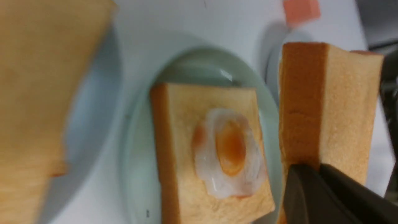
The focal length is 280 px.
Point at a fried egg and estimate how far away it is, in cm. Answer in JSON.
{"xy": [230, 149], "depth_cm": 21.3}
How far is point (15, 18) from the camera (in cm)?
10.9
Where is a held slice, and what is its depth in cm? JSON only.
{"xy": [330, 102], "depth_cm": 10.9}
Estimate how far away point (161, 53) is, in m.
0.20
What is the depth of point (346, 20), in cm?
55.7
